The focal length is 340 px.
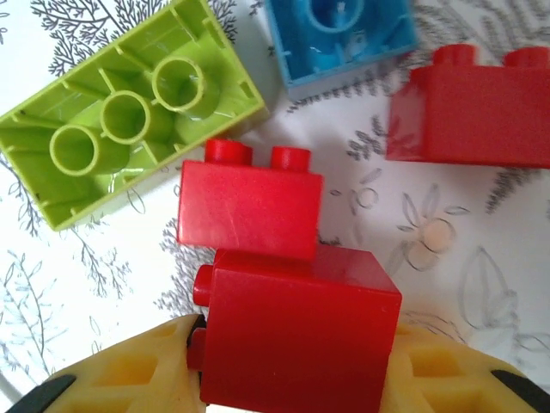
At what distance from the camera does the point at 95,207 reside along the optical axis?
3.34 inches

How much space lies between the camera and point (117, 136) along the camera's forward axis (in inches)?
3.37

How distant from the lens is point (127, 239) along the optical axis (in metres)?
0.109

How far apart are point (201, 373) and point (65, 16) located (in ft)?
0.361

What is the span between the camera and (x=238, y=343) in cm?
6.8

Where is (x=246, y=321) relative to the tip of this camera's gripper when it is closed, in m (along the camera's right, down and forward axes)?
(-0.008, -0.012, -0.026)

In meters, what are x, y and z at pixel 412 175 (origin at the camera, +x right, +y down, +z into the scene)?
(0.041, -0.009, 0.101)

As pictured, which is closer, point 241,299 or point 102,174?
point 241,299

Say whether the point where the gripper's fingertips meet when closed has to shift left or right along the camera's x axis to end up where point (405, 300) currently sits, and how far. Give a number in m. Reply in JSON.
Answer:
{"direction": "right", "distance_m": 0.039}

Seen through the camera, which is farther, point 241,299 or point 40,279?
point 40,279

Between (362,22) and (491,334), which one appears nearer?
(362,22)

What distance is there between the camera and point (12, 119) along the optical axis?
85 mm

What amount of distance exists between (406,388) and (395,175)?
6.2cm

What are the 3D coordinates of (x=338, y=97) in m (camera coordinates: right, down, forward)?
(0.018, -0.032, 0.100)

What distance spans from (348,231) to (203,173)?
52 millimetres

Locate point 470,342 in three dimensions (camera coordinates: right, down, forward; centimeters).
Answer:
(6.2, 4.4, 10.6)

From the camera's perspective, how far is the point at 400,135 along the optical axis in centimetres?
8.7

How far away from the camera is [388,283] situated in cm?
7.0

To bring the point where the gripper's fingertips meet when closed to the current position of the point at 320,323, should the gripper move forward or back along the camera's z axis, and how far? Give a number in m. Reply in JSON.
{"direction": "back", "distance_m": 0.027}

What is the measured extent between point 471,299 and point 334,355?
0.204 feet

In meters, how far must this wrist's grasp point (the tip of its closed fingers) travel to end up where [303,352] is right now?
0.027

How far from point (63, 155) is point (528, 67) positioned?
111 mm

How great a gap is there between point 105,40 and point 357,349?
0.365 feet

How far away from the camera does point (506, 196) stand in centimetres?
10.0

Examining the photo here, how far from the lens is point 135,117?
96 mm
